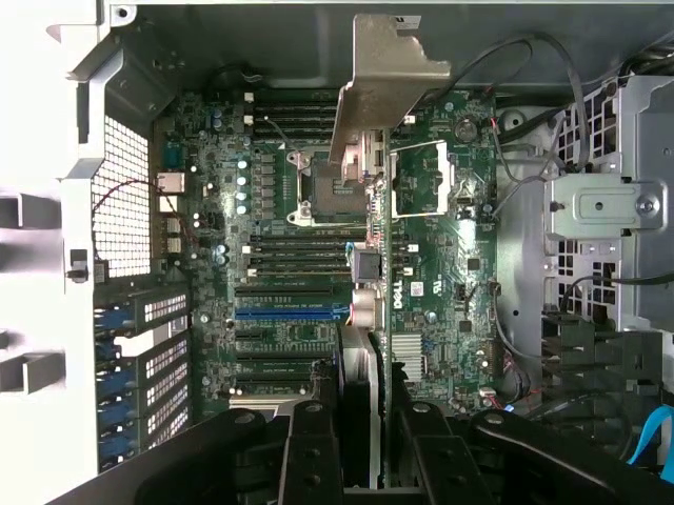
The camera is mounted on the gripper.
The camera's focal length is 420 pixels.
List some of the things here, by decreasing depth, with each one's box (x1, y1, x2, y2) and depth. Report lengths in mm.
black cable: [495, 94, 573, 108]; 399 mm
black cable: [498, 107, 563, 145]; 397 mm
green computer motherboard: [156, 90, 502, 420]; 383 mm
black memory slot: [250, 234, 364, 247]; 383 mm
black memory slot: [236, 351, 332, 362]; 383 mm
blue expansion slot: [235, 306, 349, 321]; 381 mm
black memory slot: [235, 285, 334, 298]; 381 mm
metal bracket: [544, 174, 665, 240]; 308 mm
black cable: [559, 271, 674, 312]; 305 mm
blue plastic strap: [628, 406, 674, 484]; 293 mm
black cable: [524, 391, 632, 460]; 288 mm
blue expansion slot: [94, 307, 134, 330]; 272 mm
blue expansion slot: [95, 341, 121, 361]; 267 mm
blue expansion slot: [97, 401, 136, 431]; 267 mm
blue expansion slot: [96, 369, 135, 399]; 264 mm
blue expansion slot: [98, 433, 137, 460]; 263 mm
metal bracket: [330, 15, 450, 165]; 102 mm

